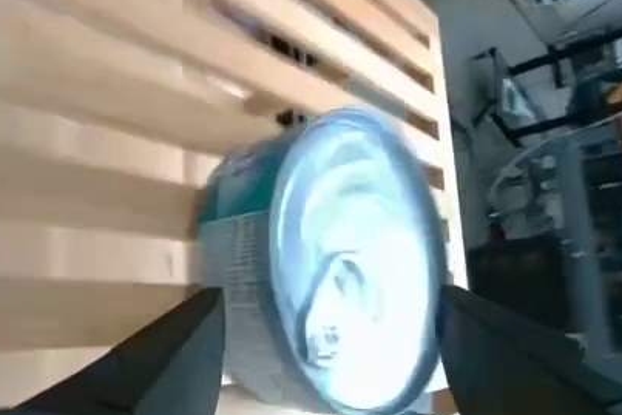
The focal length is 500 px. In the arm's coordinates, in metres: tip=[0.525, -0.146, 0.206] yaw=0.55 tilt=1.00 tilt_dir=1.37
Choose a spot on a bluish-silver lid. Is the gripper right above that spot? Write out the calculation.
Bluish-silver lid: pixel (331, 286)
Going straight down, the gripper lands at: (306, 310)
Gap right in the image ~ 0.008 m
Gap up in the image ~ 0.007 m
Image right, in the arm's axes = (cos(yaw), sin(yaw)) = (cos(0.55), sin(0.55)) = (0.853, 0.523)
Image up, in the arm's axes = (-sin(yaw), cos(yaw)) = (-0.523, 0.853)
Move = gap right * image right + gap up * image up = 0.008 * (0.853, 0.523) + 0.007 * (-0.523, 0.853) = (0.003, 0.010) m
Target = tip + move = (0.525, -0.146) + (0.003, 0.010) = (0.528, -0.136) m
Distance to move = sqrt(0.003**2 + 0.010**2) = 0.010 m
Lined up (within 0.02 m)? 0.010 < 0.02, so yes
